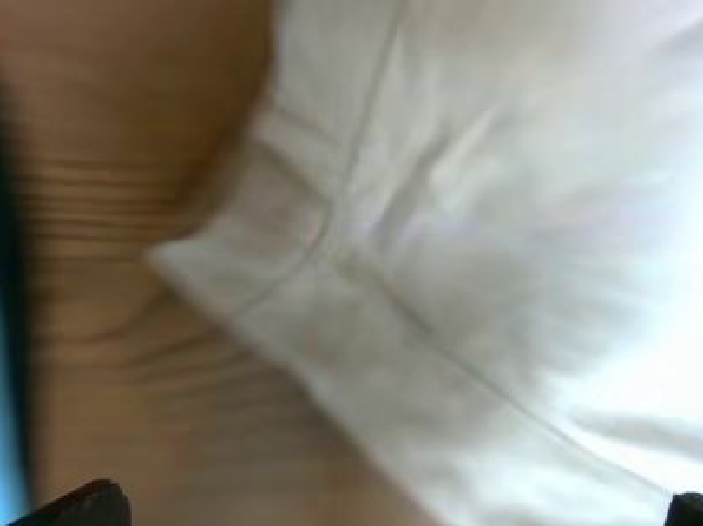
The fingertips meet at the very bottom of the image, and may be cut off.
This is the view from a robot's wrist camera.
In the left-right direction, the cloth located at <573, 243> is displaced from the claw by 5.1cm right.
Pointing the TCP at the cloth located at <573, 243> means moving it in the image up.
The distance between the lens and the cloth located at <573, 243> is 16.2cm.
